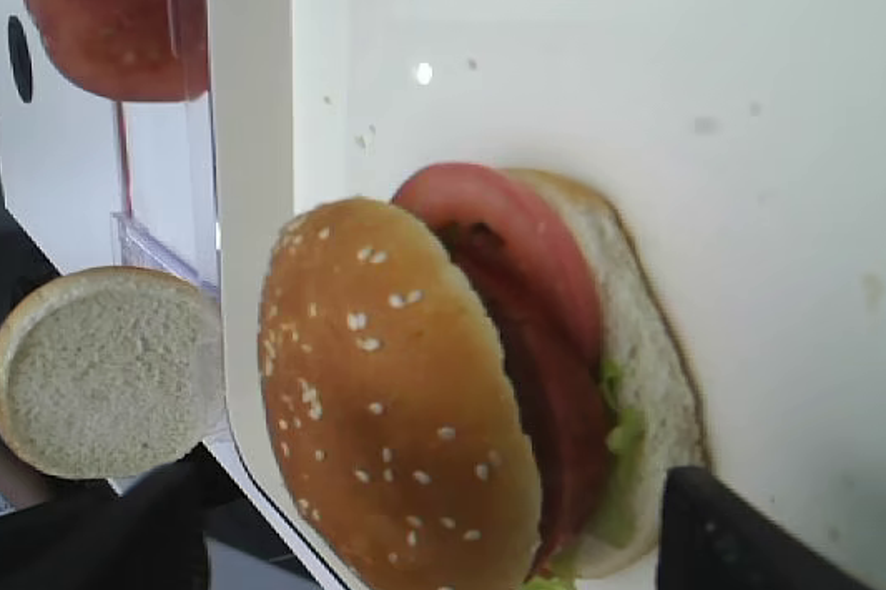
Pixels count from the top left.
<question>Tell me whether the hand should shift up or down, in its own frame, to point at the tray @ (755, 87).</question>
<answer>Up</answer>
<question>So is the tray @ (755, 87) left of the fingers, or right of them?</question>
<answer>Right</answer>
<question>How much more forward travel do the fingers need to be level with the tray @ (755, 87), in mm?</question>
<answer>39 millimetres</answer>
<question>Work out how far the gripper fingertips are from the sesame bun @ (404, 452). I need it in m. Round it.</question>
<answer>0.02 metres</answer>
